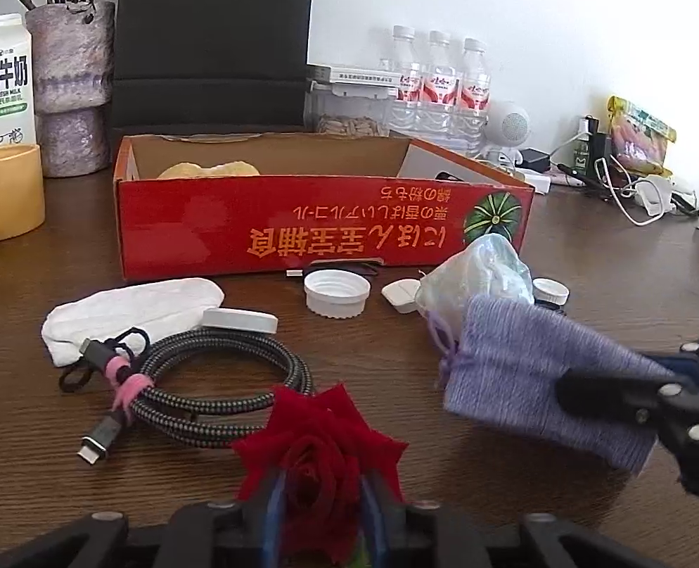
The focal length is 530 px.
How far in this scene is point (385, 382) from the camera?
26.5cm

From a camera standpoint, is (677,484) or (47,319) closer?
(677,484)

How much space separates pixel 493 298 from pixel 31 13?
670 millimetres

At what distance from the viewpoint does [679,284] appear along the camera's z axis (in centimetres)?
48.8

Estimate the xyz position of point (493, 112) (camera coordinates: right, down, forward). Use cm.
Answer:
(24.1, -29.2, 83.0)

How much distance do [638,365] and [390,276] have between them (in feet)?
0.782

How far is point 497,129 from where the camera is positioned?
83.5cm

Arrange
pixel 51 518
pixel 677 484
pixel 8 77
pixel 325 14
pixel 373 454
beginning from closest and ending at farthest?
pixel 373 454, pixel 51 518, pixel 677 484, pixel 8 77, pixel 325 14

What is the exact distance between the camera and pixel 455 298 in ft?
0.909

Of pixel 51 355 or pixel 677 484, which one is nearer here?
pixel 677 484

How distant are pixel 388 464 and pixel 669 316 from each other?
0.384 meters

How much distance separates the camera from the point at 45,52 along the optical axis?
21.33 inches

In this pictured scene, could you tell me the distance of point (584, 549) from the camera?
7.7cm

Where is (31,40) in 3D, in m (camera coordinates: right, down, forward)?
(-0.396, -0.329, 0.533)

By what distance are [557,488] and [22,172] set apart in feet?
1.566

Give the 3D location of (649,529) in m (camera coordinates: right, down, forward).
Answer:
(0.132, 0.101, 0.182)

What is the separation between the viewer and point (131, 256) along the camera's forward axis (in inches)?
12.88

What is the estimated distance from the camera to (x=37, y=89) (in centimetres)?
55.9

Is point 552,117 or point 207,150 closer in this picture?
point 207,150

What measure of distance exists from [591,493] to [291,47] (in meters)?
0.625

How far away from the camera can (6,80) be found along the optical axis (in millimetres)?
506

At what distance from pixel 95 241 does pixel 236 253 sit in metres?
0.154

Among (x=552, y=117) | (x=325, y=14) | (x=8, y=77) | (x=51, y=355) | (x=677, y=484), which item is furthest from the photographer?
(x=552, y=117)
